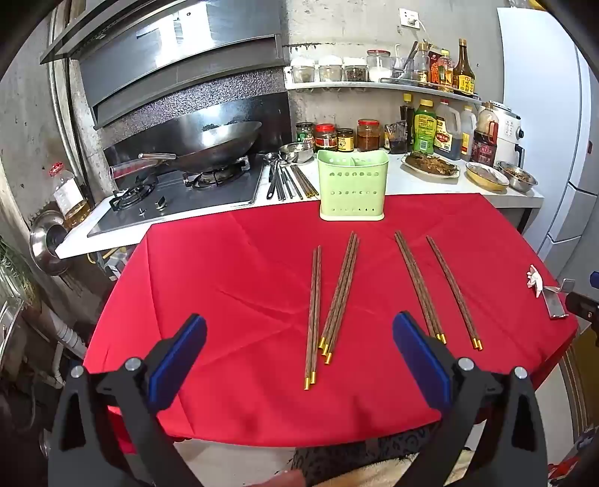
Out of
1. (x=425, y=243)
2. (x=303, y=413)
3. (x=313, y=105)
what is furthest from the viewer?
(x=313, y=105)

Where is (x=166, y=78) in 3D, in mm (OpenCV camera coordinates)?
(-515, -680, 594)

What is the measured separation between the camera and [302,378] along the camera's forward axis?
0.258 meters

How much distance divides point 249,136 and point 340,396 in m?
0.659

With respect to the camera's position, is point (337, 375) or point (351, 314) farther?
point (351, 314)

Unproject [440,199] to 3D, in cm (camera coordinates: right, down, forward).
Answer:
(38.1, -14.3, 52.8)

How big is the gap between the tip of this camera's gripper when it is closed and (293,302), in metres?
0.222

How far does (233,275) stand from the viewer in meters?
0.401

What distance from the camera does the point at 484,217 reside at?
45.7 cm

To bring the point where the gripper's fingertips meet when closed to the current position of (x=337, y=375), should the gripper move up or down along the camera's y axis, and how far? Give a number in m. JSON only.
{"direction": "down", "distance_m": 0.118}

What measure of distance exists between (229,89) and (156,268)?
2.347 feet

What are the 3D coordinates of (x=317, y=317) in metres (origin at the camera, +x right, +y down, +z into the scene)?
(0.027, 0.092, 0.320)

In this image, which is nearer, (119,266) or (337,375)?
(337,375)

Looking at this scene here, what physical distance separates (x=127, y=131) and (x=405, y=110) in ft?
4.010

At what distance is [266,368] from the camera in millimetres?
271

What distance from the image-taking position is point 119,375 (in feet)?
0.174

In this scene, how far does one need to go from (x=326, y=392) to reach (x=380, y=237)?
1.017 ft

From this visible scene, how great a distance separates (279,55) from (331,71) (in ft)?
0.660

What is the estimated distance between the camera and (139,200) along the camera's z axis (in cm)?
71.8

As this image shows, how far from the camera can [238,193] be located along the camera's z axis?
0.633 metres

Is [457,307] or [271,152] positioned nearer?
[457,307]

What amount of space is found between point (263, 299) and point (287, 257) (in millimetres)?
98

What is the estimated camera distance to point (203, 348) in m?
0.296

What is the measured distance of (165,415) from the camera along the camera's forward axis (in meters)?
0.215

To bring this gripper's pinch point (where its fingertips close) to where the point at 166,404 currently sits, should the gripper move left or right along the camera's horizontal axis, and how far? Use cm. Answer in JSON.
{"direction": "left", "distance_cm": 4.7}

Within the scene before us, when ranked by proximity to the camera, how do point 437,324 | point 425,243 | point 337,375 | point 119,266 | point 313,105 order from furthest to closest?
point 119,266, point 313,105, point 425,243, point 437,324, point 337,375

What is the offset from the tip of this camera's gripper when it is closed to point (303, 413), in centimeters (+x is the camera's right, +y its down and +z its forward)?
(0.6, 15.4, 9.3)
